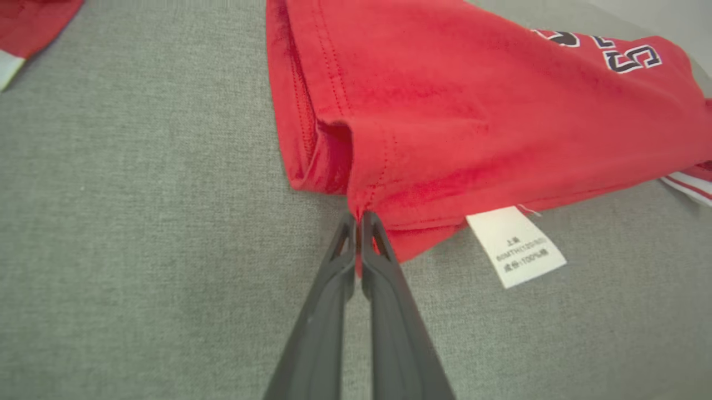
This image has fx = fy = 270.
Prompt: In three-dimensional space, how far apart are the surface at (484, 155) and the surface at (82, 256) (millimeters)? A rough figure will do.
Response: 173 millimeters

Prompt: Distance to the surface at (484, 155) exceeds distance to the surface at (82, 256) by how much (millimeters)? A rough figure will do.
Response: 40 millimeters

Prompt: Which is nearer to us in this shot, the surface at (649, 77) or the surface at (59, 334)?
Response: The surface at (59, 334)

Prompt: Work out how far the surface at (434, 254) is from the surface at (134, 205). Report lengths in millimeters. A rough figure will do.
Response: 128 millimeters

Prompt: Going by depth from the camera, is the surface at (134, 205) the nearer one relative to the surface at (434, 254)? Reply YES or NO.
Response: YES

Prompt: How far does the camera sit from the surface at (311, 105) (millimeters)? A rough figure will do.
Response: 132 millimeters

